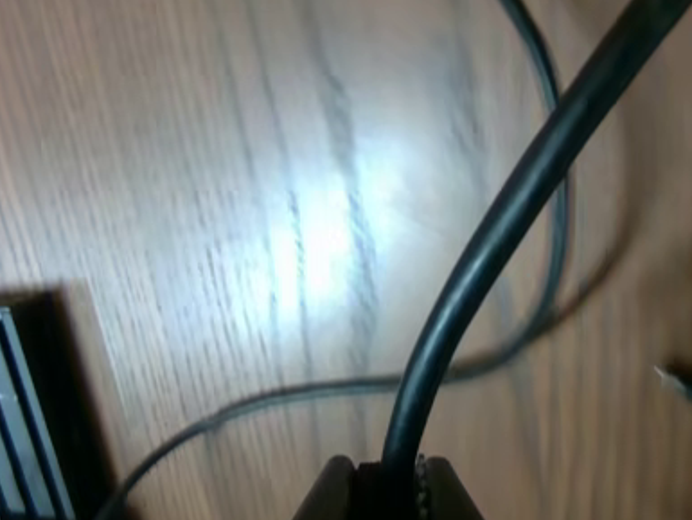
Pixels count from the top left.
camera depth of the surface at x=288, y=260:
20.7 cm
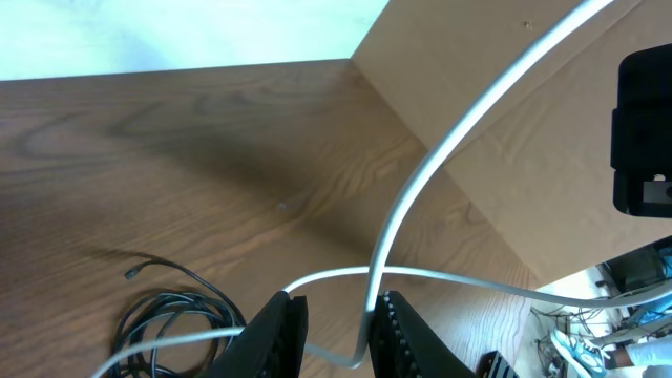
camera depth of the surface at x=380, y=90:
97.6 cm
